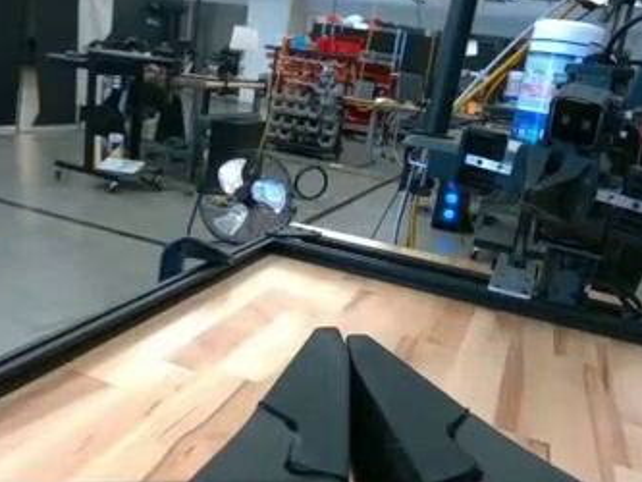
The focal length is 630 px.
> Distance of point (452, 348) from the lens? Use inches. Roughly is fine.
Approximately 19 in.
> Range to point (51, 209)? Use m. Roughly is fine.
Approximately 2.83 m.
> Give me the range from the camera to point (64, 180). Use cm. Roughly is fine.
Approximately 324 cm.
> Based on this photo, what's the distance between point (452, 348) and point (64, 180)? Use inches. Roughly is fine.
Approximately 124 in.
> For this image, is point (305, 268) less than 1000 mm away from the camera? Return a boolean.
True
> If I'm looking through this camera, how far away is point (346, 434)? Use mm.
Approximately 70 mm.
